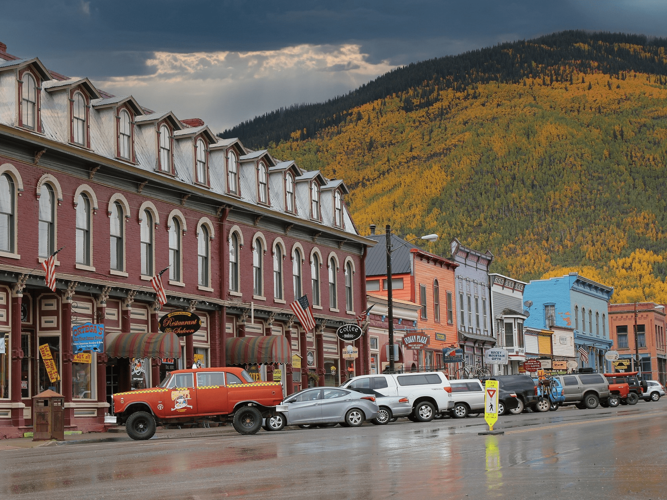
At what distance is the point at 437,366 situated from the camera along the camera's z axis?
59.6m

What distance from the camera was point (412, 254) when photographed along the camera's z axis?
57097 mm

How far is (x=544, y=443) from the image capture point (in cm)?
2108

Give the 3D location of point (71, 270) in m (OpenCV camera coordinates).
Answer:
(-8.14, 0.64, 30.64)

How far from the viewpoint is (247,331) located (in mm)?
40613

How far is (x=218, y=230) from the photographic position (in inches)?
1532

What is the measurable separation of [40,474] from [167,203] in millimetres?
20123

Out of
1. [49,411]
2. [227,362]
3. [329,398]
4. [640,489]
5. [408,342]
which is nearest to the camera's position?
[640,489]

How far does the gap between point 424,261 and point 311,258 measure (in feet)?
48.4

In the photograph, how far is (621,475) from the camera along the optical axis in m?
14.6

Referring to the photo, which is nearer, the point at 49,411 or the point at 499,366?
the point at 49,411

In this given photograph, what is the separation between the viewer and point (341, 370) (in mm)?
48134

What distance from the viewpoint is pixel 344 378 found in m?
48.1

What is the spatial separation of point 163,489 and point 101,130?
67.9ft

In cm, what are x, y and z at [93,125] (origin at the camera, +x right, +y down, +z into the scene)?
(-784, -408, 3224)

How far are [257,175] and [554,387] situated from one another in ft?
57.1

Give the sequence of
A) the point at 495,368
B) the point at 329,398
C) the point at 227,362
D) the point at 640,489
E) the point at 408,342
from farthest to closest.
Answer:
the point at 495,368
the point at 408,342
the point at 227,362
the point at 329,398
the point at 640,489

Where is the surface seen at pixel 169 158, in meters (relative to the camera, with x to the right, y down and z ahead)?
(-6.00, -3.36, 36.21)

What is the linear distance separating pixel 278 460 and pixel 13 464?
5.29 metres

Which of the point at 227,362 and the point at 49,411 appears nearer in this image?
the point at 49,411

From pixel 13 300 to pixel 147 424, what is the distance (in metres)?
5.56

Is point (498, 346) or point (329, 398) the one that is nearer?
point (329, 398)

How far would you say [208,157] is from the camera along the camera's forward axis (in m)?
38.4
